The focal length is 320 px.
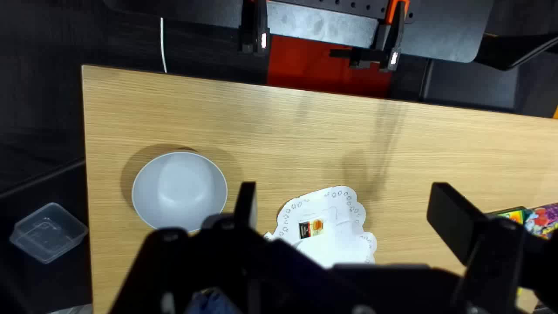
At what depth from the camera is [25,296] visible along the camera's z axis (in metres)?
0.90

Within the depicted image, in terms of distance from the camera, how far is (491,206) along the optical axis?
955 millimetres

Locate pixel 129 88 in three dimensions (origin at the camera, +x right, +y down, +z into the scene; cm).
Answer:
(-26.8, -12.3, 56.3)

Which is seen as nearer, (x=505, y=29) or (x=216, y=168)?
(x=216, y=168)

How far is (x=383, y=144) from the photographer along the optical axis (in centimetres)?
76.0

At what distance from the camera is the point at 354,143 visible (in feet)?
2.41

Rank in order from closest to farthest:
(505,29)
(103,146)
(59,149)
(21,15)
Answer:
(103,146), (21,15), (59,149), (505,29)

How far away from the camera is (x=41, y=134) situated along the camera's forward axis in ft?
3.89

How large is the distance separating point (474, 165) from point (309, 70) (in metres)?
0.66

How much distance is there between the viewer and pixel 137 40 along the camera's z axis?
1182 millimetres

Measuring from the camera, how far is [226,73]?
1314 mm

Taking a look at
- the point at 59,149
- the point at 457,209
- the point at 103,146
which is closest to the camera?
the point at 457,209

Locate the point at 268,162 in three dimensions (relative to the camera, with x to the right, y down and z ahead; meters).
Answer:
(-0.028, 0.008, 0.694)

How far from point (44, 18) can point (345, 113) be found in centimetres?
108.7

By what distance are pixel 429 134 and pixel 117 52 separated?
1090 millimetres

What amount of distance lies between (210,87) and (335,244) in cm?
50.9

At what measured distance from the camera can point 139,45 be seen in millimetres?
1188

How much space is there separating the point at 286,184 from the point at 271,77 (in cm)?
60.4

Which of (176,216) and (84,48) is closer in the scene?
(176,216)

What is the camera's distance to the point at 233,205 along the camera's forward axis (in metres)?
0.71

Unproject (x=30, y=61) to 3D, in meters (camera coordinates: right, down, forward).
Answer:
(-0.871, -0.336, 1.110)

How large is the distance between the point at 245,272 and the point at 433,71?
109.2 cm

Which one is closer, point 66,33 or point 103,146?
point 103,146
